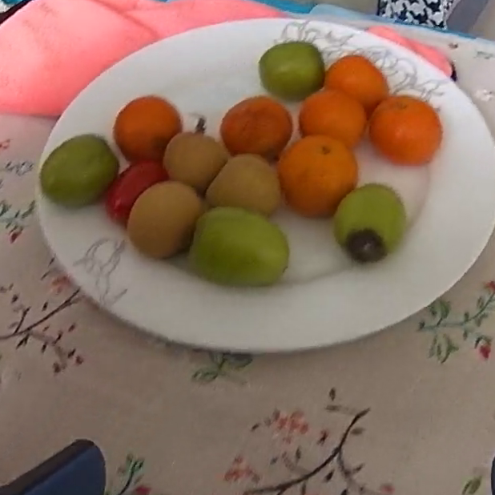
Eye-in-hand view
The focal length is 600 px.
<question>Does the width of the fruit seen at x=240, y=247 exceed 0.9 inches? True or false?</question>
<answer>true</answer>
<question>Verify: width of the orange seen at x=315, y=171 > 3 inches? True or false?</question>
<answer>false</answer>
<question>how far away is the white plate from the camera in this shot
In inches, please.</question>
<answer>Approximately 8.5 inches.</answer>
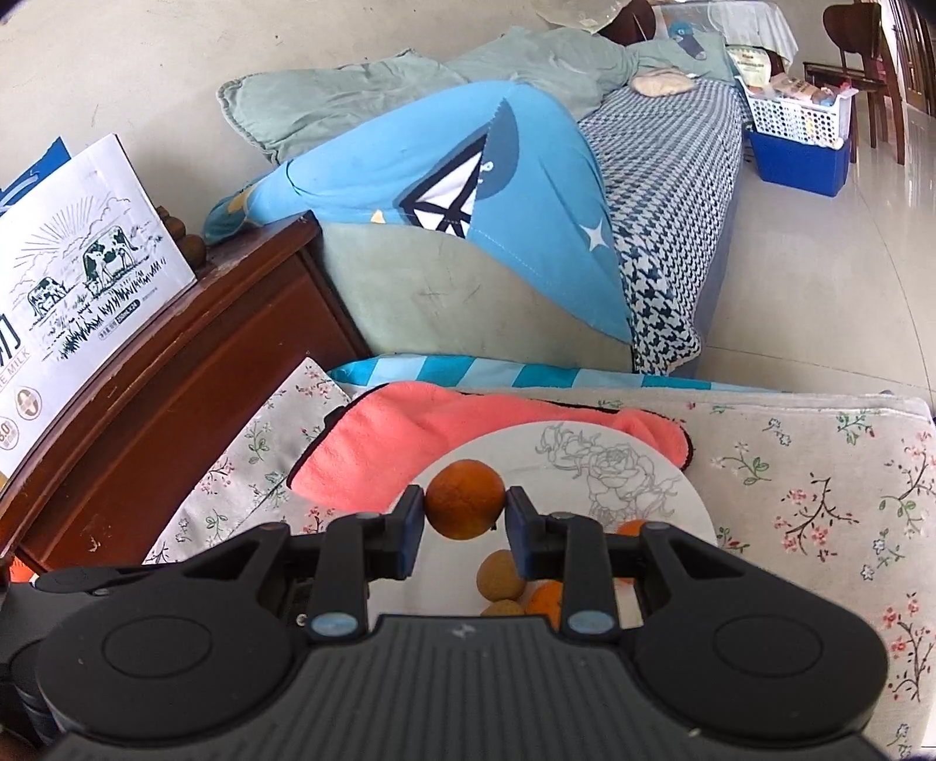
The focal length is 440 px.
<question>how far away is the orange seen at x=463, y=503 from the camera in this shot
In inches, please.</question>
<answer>Approximately 5.4 inches.</answer>
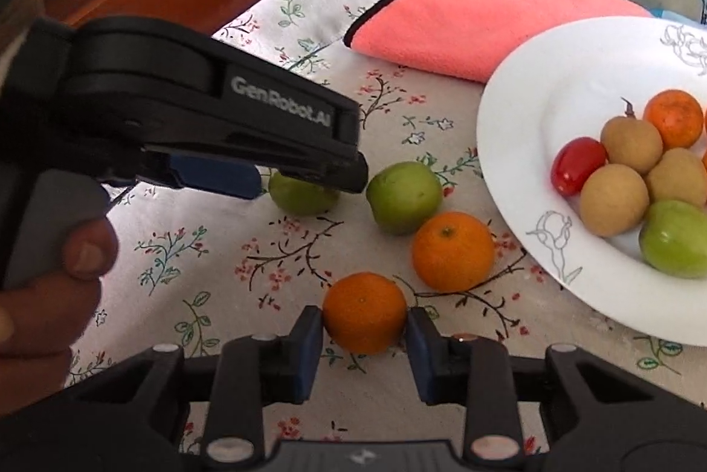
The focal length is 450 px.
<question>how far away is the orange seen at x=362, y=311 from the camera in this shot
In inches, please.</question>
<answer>Approximately 5.4 inches.</answer>
